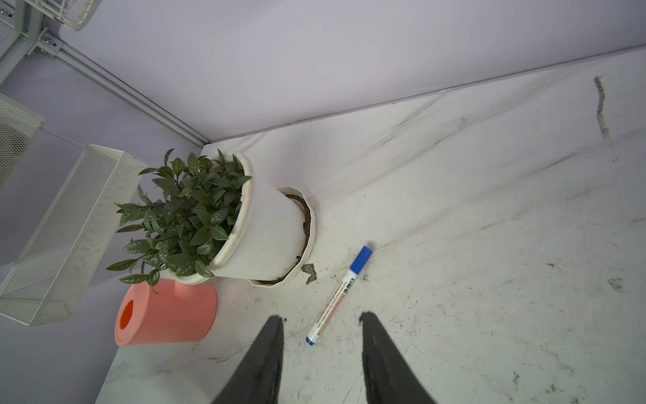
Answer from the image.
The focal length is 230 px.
When the blue cap near (x=364, y=254) is pulled away from the potted plant, which side of the blue cap near (x=364, y=254) goes first, left or right?

right

Suppose a caption reads 'the potted plant appears on the right side of the blue cap near (x=364, y=254)'. Is the caption in error?

yes

Measured horizontally, which side edge of the photo is a shorter distance from the plant pot near (x=173, y=316): left or right?

left

If the robot was trying to centre the plant pot near (x=173, y=316), did its aim overshoot to the right?

yes

